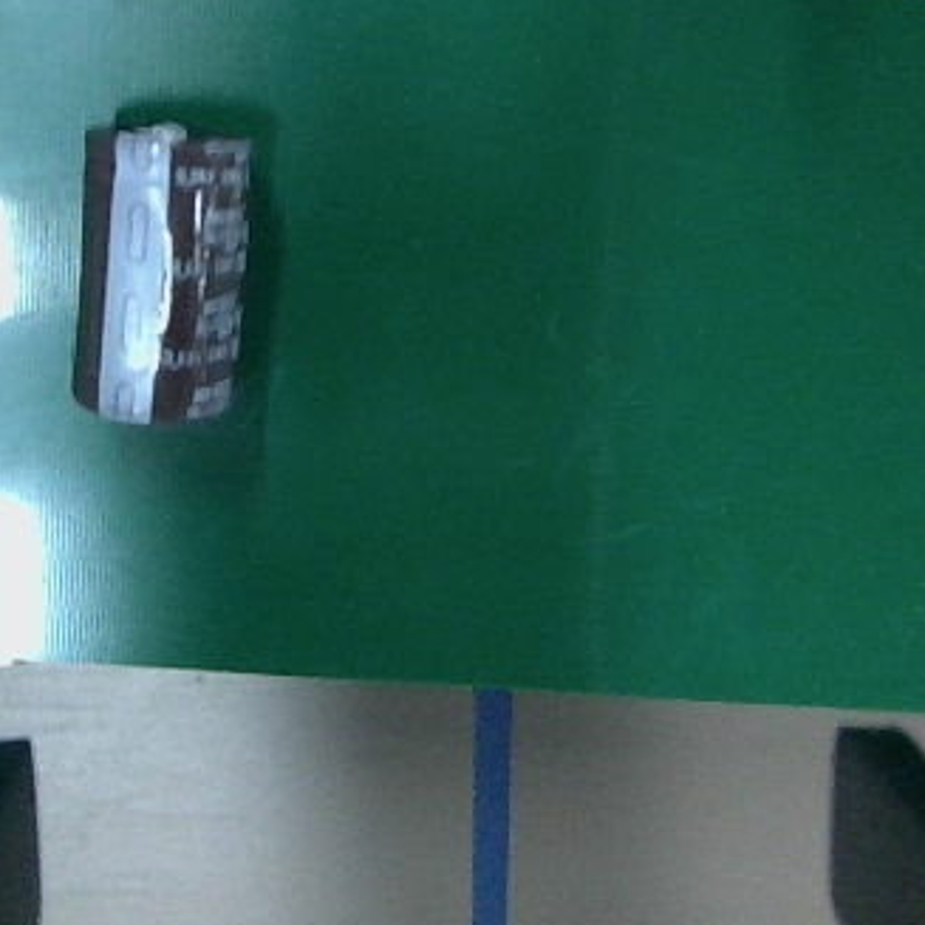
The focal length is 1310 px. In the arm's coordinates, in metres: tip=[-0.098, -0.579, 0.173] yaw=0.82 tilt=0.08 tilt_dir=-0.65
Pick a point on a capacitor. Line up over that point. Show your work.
Capacitor: at (165, 233)
Spot straight below the gripper: (379, 480)
Offset right in the picture ≈ -0.039 m
Offset up in the picture ≈ 0.054 m
Picture right, in the arm's axes = (cos(yaw), sin(yaw)) = (cos(0.82), sin(0.82)) = (0.682, 0.731)
Picture up, in the arm's axes = (-sin(yaw), cos(yaw)) = (-0.731, 0.682)
Move = offset right * picture right + offset up * picture up = -0.039 * (0.682, 0.731) + 0.054 * (-0.731, 0.682) = (-0.066, 0.008) m
New position = tip + move = (-0.098, -0.579) + (-0.066, 0.008) = (-0.164, -0.571) m
Distance to move = sqrt((-0.066)^2 + 0.008^2) = 0.066 m
Lined up already (within 0.02 m)? 0.066 >= 0.02, so no
